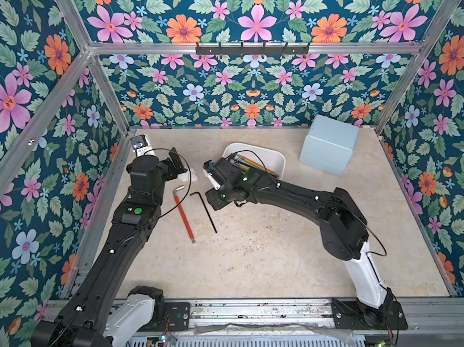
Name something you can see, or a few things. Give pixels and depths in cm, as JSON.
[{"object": "aluminium base rail", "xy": [340, 320], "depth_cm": 74.2}, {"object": "pale blue stacked box", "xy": [330, 145], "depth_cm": 94.9}, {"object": "thin black hex key", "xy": [205, 208], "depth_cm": 96.8}, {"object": "red handled hex key", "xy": [176, 198], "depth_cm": 99.4}]
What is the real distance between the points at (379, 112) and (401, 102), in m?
0.110
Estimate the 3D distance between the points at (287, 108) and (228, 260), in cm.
68.6
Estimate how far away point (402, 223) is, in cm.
94.2
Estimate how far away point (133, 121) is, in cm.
124.3
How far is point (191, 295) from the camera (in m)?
0.796
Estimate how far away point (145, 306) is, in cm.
61.0
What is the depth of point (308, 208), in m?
0.554
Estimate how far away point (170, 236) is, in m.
0.911
